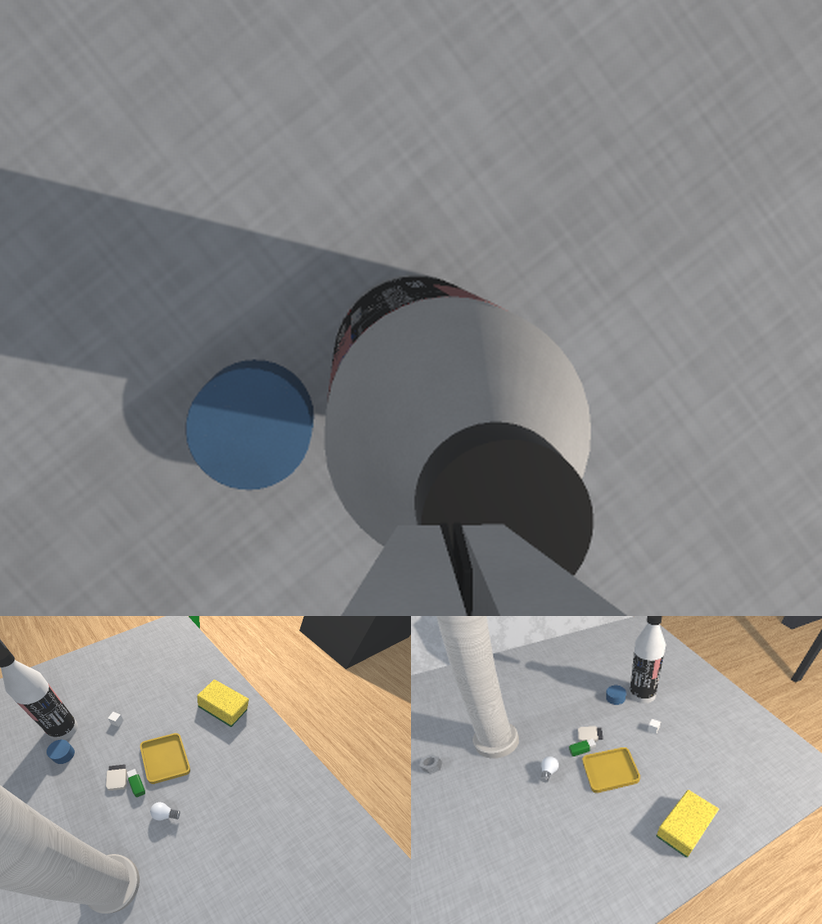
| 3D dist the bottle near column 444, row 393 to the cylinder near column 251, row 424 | 0.163m |
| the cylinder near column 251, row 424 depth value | 0.312m |
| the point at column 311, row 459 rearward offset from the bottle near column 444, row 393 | 0.170m |
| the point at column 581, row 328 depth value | 0.341m |
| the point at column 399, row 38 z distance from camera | 0.324m |
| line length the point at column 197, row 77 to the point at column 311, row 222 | 0.072m |
